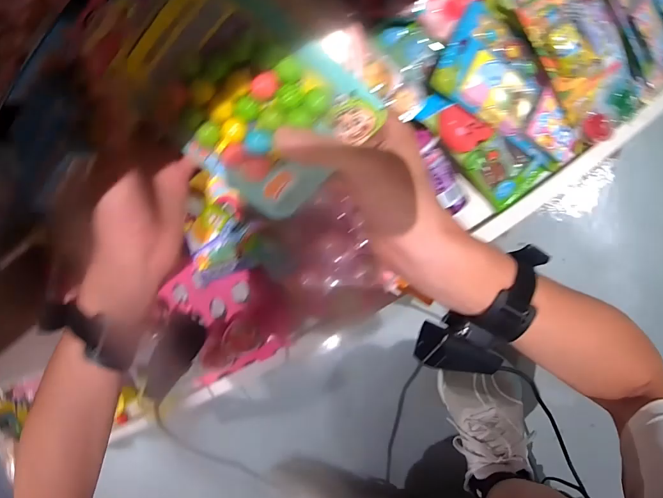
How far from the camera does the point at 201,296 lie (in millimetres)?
486

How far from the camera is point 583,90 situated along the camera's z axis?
0.30 metres

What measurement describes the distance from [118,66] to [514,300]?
0.31 metres

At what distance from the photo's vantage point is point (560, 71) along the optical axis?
287 millimetres

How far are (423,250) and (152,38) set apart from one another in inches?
8.62

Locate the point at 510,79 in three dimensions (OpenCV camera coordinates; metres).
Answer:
(0.168, -0.155, 0.316)

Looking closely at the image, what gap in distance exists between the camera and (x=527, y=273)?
0.24 metres

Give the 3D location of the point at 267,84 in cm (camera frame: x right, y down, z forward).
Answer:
(-3.8, -9.8, 22.0)

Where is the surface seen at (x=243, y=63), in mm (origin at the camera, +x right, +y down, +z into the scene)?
(-53, -110, 211)

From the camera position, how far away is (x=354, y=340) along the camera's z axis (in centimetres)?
55.1

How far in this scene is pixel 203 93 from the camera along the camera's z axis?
221mm

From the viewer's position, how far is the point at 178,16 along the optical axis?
0.20 m

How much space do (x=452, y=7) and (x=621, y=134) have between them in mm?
223

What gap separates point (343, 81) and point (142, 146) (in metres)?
0.15

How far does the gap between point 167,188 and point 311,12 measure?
0.16 metres

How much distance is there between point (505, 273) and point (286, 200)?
159mm

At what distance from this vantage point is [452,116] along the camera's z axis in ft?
1.10

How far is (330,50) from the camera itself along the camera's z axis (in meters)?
0.23
